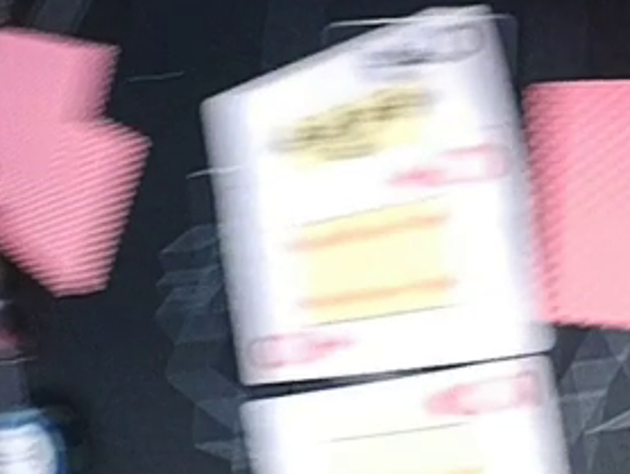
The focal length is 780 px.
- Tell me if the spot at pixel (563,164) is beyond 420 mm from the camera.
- No
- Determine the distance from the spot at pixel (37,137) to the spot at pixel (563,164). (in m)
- About 0.221 m, straight-line.
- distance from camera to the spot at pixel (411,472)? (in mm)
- I'd estimate 220 mm.
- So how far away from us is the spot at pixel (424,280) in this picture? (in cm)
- Around 22.0 cm.
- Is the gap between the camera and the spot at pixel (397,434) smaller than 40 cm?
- Yes
